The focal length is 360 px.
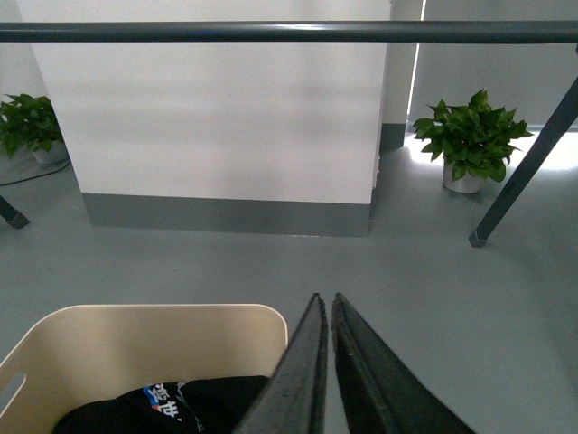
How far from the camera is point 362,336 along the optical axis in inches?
3.12

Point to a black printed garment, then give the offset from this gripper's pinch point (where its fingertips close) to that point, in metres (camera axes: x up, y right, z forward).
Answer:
[172, 408], offset (-0.284, -0.199, 0.485)

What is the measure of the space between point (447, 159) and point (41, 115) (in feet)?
5.692

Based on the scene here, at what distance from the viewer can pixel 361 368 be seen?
0.070 meters

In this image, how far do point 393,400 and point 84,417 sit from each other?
2.150 feet

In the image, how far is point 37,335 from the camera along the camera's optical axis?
19.28 inches

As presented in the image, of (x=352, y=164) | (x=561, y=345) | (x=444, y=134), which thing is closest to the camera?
(x=561, y=345)

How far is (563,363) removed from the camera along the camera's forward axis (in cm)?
71.1

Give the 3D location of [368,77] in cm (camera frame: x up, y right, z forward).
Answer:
(34.2, 18.9, 85.0)

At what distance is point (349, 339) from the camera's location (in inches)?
3.07

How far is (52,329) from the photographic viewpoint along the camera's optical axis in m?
0.508

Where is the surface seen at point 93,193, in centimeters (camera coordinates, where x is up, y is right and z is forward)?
(8.7, -62.0, 113.2)

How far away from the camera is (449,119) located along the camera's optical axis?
1.269 meters

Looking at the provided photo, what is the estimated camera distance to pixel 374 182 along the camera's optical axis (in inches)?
42.00

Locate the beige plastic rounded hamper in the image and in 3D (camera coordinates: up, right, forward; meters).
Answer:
(136, 347), at (-0.202, -0.245, 0.574)

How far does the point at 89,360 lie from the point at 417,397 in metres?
0.632

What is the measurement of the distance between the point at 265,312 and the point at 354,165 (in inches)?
22.51

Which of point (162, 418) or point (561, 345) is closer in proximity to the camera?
point (162, 418)

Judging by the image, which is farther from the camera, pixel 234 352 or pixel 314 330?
pixel 234 352
